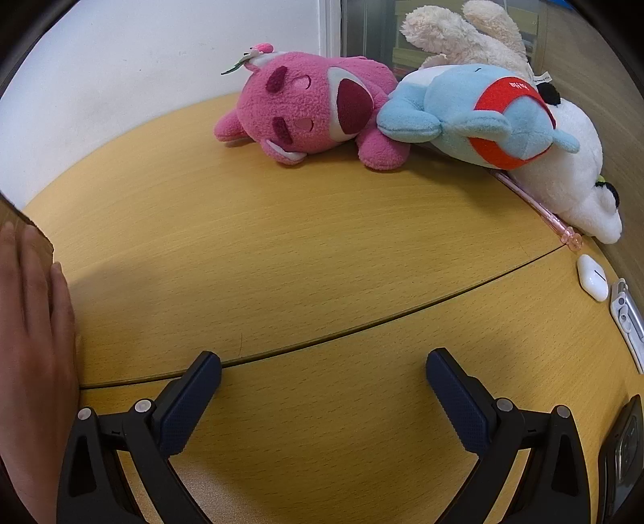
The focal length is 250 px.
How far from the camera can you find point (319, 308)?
0.129 m

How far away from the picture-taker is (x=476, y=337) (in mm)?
115

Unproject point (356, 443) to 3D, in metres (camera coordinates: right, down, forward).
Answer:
(0.014, 0.070, 0.089)

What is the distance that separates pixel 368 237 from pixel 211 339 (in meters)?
0.114

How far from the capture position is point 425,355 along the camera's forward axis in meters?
0.112

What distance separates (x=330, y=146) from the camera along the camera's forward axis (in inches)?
8.25

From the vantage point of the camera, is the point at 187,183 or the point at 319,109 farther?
the point at 187,183

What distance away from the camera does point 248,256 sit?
0.499ft

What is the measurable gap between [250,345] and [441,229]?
0.150 m

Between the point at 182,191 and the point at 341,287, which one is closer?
the point at 341,287

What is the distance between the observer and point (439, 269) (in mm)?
144

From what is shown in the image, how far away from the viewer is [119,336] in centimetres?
11.6

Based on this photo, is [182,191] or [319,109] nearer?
[319,109]

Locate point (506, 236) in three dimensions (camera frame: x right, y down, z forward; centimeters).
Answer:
(15.3, -3.6, 16.4)

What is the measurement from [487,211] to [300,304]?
7.32 inches

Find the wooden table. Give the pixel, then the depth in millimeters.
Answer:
(305, 250), 154 millimeters

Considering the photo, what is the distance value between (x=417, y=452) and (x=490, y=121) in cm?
18.9

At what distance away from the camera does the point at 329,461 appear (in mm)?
84
